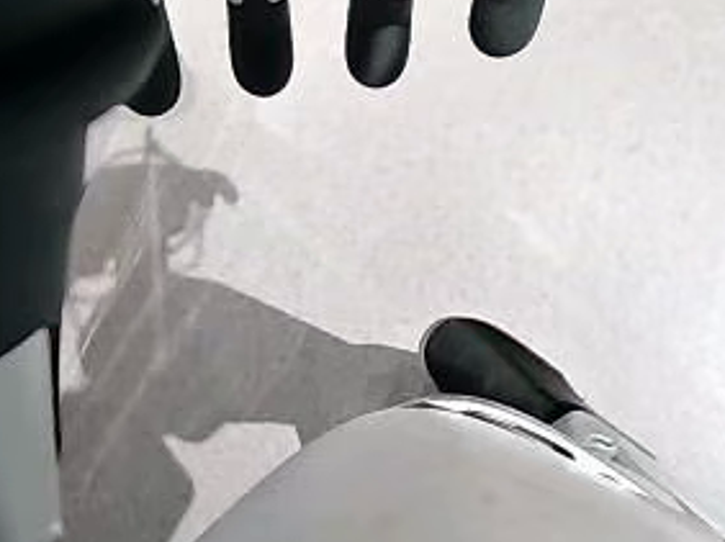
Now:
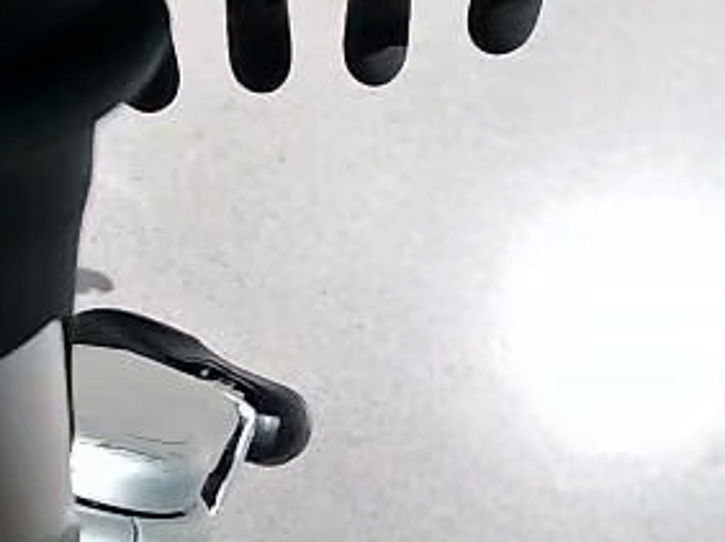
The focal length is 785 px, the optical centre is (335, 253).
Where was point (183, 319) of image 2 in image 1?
[539, 344]
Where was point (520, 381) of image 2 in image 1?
out of view
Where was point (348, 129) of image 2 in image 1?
out of view
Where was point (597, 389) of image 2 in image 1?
out of view
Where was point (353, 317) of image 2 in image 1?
[719, 387]
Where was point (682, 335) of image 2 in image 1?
out of view
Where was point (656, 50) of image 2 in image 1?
out of view
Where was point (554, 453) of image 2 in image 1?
out of view
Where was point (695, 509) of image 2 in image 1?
out of view
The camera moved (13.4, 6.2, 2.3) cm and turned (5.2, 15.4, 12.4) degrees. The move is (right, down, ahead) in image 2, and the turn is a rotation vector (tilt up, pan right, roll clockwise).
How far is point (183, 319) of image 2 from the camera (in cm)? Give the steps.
Match in image 1: (539, 344)
Lens distortion: small
Without the rotation = (539, 344) rotated by (-5.2, -15.4, -12.4) degrees = (348, 390)
Parallax in x = 348 − 183 = 165 px
Pixels from centre = 348 − 335 = 13 px
Depth = (focal length × move right − pixels from centre × move ahead) / parallax = (785 × 13.4 − 13 × 2.3) / 165 = (10519 − 29.9) / 165 = 10489.1 / 165 = 63.6 cm
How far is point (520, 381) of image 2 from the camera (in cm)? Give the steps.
Match in image 1: out of view, so can't triangulate
Depth ≈ 62.7 cm
